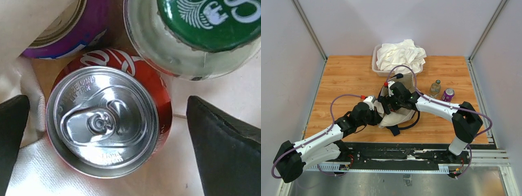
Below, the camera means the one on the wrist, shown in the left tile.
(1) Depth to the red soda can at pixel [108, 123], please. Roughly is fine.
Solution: 12 centimetres, roughly.
